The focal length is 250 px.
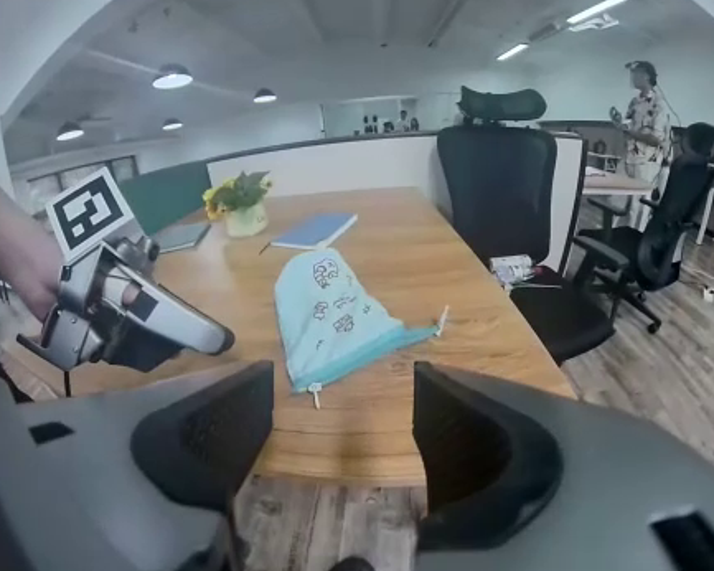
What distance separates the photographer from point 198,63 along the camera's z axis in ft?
9.084

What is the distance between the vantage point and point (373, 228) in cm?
60.6

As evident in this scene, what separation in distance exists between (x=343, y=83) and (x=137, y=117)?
4500 mm

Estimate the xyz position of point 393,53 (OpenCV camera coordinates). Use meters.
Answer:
(0.812, -4.621, 3.700)

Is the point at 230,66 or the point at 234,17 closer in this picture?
the point at 234,17

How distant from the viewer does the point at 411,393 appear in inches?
9.35

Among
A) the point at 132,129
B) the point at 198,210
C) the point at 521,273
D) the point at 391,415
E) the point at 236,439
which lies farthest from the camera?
the point at 132,129

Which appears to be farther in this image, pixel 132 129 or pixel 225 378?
pixel 132 129

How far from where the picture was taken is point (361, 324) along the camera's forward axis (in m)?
0.284

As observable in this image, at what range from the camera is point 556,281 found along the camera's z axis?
0.850m

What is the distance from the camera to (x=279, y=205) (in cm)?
89.4

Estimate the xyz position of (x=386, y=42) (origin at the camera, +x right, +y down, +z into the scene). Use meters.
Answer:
(0.671, -4.781, 3.526)

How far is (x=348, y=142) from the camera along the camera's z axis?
2.924 feet

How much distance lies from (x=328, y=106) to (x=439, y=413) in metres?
5.785

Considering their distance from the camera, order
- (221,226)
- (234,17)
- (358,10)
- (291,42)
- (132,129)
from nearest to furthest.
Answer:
1. (221,226)
2. (234,17)
3. (358,10)
4. (291,42)
5. (132,129)

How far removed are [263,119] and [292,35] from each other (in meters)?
1.914

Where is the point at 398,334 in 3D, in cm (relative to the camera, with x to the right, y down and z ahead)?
(4.6, 5.5, 28.3)

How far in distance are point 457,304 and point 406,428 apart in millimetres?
191

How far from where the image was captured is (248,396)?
0.267ft

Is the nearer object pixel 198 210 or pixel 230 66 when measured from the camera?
pixel 198 210

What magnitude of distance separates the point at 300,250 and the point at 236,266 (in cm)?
14.3

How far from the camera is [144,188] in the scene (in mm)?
969

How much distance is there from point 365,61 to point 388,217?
208.63 inches
